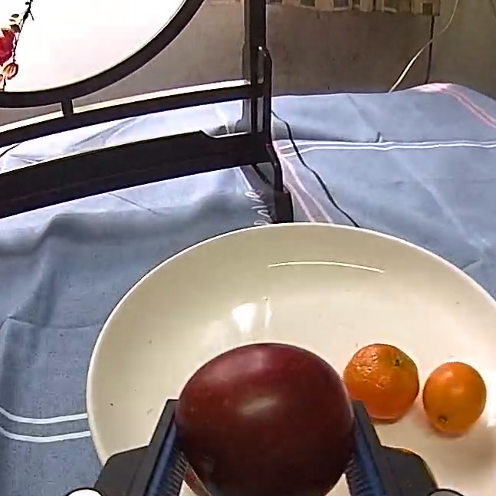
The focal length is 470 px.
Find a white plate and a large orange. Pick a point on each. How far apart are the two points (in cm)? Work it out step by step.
White plate: pixel (327, 289), depth ≈ 33.3 cm
Large orange: pixel (382, 379), depth ≈ 23.9 cm
Offset in the image plane ≈ 5.2 cm
Depth offset = 33.3 - 23.9 = 9.4 cm
Straight-line distance = sqrt(offset in the image plane^2 + depth offset^2) = sqrt(5.2^2 + 9.4^2) = 10.7 cm
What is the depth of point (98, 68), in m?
0.341
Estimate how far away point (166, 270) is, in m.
0.311
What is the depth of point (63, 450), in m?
0.244
